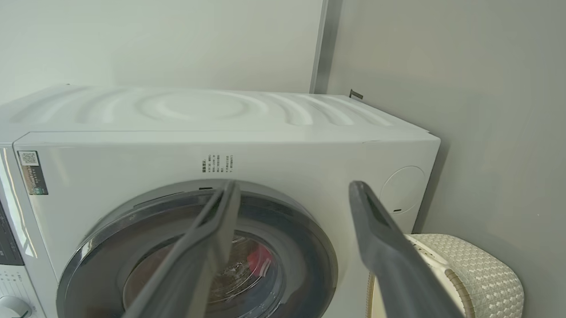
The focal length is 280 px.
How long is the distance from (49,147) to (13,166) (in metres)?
0.050

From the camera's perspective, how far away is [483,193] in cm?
45.3

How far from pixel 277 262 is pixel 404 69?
1.689 ft

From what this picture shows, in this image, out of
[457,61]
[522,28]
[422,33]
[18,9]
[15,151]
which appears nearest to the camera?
[15,151]

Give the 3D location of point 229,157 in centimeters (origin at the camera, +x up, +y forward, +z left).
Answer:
(0.3, 43.0, 8.2)

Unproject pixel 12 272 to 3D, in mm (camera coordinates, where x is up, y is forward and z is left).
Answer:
(-168, 388, 405)

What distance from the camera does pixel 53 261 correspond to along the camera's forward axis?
409 millimetres

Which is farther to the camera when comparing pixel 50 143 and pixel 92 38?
pixel 92 38

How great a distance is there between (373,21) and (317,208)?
1.855 feet

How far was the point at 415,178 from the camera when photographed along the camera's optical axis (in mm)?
528

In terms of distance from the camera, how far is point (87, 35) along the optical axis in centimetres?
79.1

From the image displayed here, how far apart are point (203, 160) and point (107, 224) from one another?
0.161m

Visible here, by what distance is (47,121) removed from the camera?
1.379 feet

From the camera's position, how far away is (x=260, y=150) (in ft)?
1.430

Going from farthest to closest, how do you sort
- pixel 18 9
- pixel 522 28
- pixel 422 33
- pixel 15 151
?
pixel 18 9
pixel 422 33
pixel 522 28
pixel 15 151

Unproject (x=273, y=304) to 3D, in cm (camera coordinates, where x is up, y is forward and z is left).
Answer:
(-31.7, 58.4, 2.1)

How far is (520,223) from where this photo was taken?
0.393 m

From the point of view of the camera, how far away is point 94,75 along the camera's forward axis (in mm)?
834

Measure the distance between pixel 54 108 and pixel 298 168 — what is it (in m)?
0.435

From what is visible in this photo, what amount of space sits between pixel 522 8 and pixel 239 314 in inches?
29.36

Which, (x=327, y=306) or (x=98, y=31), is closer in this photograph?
(x=327, y=306)

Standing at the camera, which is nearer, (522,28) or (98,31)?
(522,28)

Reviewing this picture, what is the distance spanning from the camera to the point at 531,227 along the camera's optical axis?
1.239 ft
